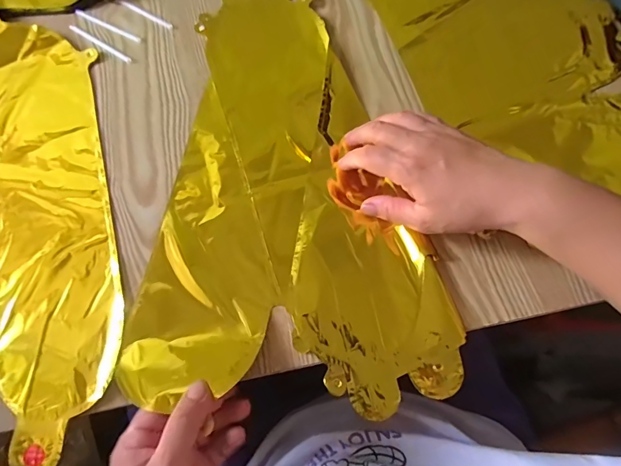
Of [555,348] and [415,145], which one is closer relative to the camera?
[415,145]

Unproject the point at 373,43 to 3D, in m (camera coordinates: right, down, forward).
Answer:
(0.065, -0.197, 0.424)

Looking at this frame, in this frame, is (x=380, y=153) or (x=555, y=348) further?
(x=555, y=348)

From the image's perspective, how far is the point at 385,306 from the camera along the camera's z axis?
1.080ft

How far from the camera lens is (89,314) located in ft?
1.03

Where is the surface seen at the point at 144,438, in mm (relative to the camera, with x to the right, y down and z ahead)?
(-109, 134, 257)

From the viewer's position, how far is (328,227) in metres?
0.35

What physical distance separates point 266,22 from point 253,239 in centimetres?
23.3

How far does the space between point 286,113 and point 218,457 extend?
0.982 feet

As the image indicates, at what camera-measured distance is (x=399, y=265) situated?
339 millimetres

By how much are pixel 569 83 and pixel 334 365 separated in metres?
0.36

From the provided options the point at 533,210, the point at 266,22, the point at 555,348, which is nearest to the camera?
the point at 533,210

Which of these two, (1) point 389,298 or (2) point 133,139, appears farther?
(2) point 133,139

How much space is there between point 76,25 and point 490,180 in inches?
17.11

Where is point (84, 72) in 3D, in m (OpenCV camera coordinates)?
(-0.231, -0.164, 0.397)

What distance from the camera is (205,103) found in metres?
0.39

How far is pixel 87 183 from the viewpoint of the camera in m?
0.36

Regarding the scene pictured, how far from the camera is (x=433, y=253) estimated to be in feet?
1.12

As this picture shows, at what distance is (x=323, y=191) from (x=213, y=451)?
0.736ft

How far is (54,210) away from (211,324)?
0.18 meters

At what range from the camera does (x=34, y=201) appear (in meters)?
0.35

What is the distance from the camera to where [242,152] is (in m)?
0.37

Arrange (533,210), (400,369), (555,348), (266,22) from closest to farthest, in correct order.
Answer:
(533,210)
(400,369)
(266,22)
(555,348)
